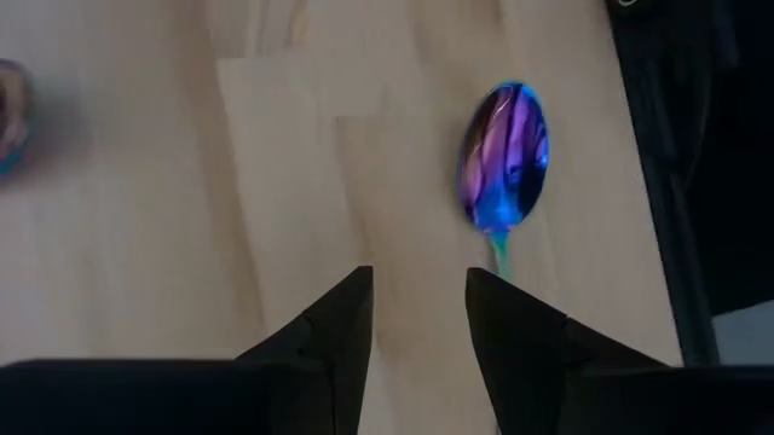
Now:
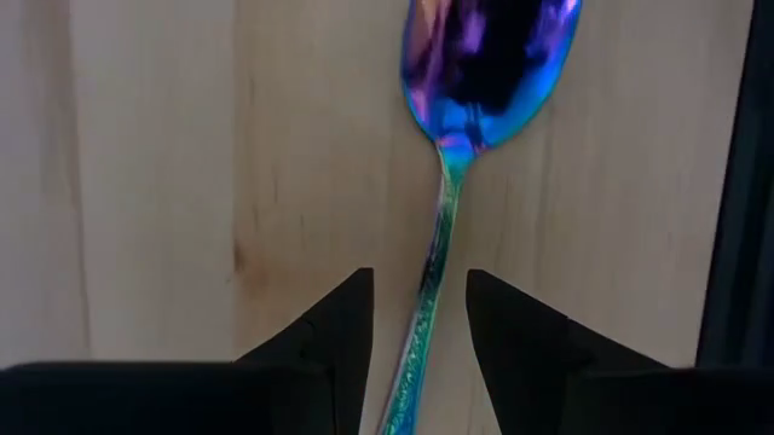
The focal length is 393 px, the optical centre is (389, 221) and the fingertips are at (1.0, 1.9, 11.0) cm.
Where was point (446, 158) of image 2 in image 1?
[492, 237]
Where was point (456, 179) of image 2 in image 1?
[501, 246]
